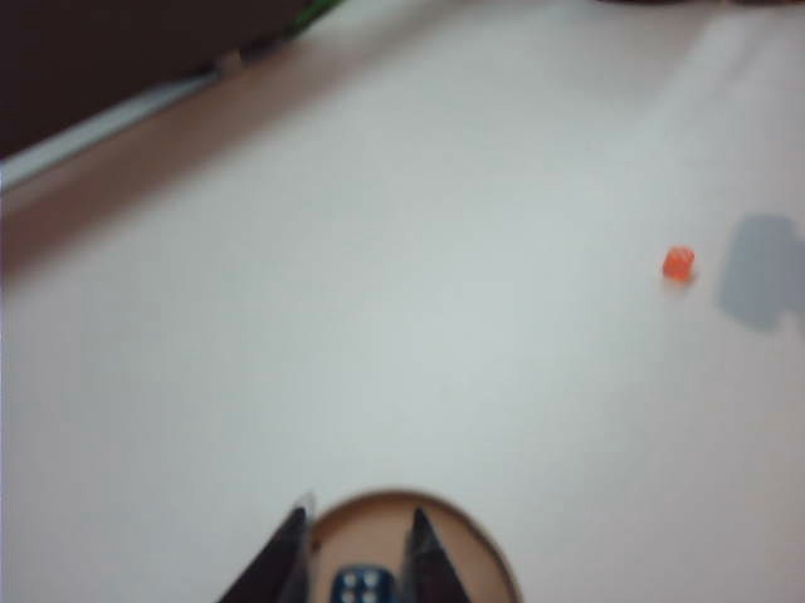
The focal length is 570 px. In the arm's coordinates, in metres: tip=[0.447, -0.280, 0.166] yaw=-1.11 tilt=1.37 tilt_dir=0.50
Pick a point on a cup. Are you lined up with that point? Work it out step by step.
Cup: at (472, 538)
Going straight down, the gripper lands at: (381, 582)
Gap right in the image ≈ 0.017 m
Gap up in the image ≈ 0.011 m
Image right, in the arm's axes = (cos(yaw), sin(yaw)) = (cos(-1.11), sin(-1.11)) = (0.445, -0.896)
Image up, in the arm's axes = (-sin(yaw), cos(yaw)) = (0.896, 0.445)
Move = gap right × image right + gap up × image up = 0.017 × (0.445, -0.896) + 0.011 × (0.896, 0.445) = (0.017, -0.010) m
Target = tip + move = (0.447, -0.280) + (0.017, -0.010) = (0.464, -0.290) m
Distance to move = √(0.017² + (-0.010)²) = 0.01972 m
Lined up (within 0.02 m)? 0.01972 < 0.02, so yes
